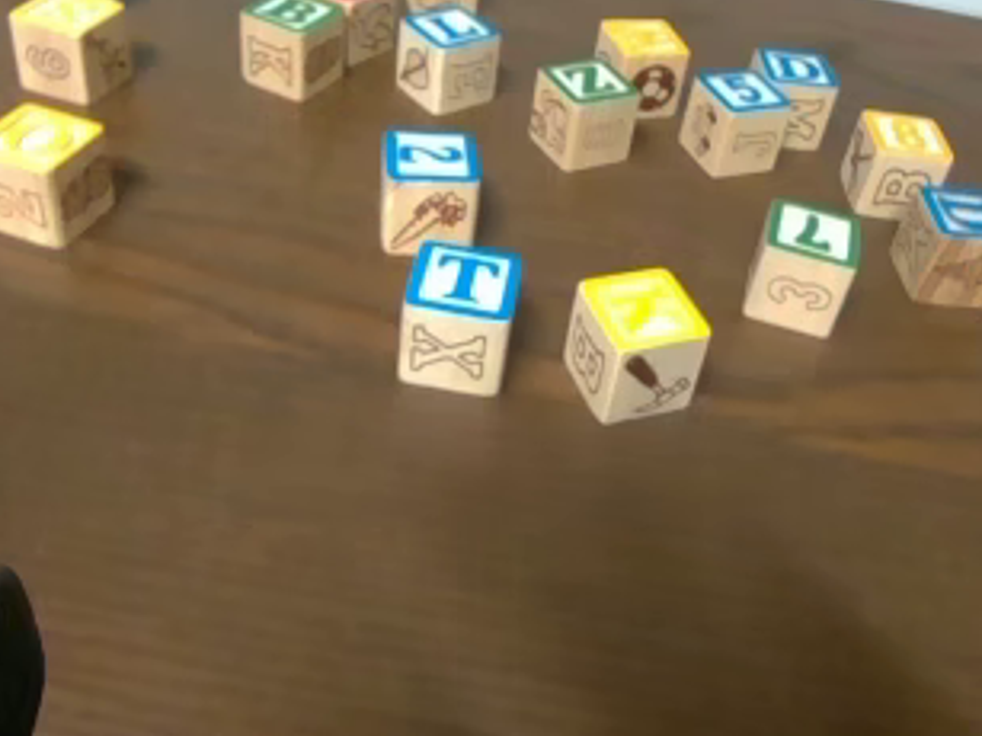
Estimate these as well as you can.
<question>width of the yellow cube near [634, 331] in millimeters? Tell me briefly.</question>
<answer>My estimate is 41 mm.</answer>
